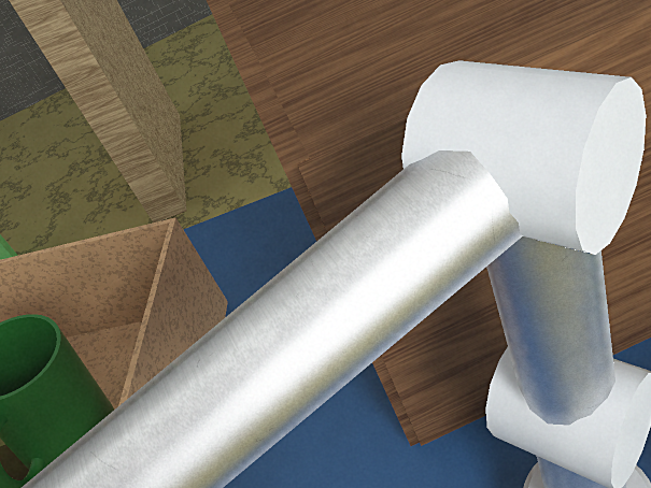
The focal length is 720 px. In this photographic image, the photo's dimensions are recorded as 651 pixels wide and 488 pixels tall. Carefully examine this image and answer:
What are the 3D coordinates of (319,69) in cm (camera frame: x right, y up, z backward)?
(-0.4, 10.8, -43.8)

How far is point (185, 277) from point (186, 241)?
0.125 ft

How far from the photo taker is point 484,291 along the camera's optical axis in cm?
46.8

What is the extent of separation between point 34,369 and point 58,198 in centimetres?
197.8

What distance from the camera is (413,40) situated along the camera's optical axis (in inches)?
16.79

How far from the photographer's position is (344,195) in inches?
15.30

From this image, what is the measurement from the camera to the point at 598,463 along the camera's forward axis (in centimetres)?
34.4

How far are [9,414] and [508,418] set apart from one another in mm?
352

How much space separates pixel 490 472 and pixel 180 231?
33.8 centimetres

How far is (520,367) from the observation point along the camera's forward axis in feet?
1.106

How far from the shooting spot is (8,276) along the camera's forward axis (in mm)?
709

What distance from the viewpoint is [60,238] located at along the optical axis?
2262 mm

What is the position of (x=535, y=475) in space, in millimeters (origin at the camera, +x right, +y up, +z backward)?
(137, -151, -471)

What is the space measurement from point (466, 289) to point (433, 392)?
96 millimetres

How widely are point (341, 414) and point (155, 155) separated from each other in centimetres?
156.4

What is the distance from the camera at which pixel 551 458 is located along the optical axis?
368mm

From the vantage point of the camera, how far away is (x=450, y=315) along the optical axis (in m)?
0.472

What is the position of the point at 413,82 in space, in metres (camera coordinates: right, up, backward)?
(0.049, 0.090, -0.393)

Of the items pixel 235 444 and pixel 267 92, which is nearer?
pixel 235 444
